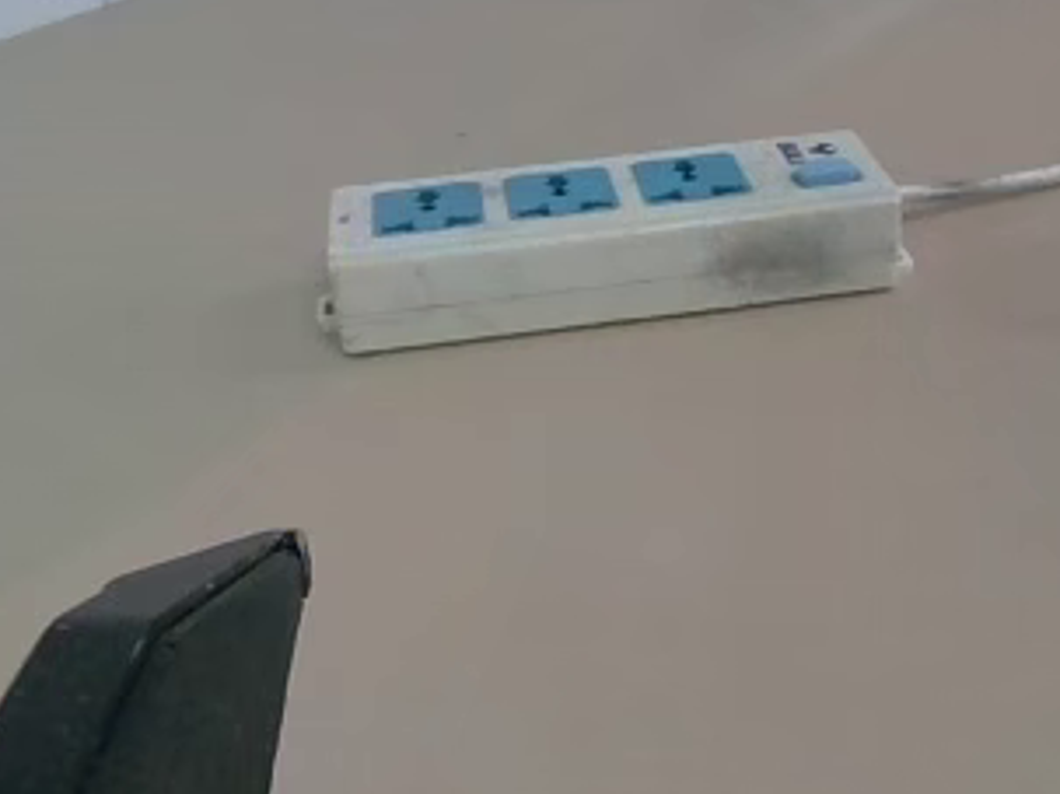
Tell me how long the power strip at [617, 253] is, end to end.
It comes to about 6.5 in.

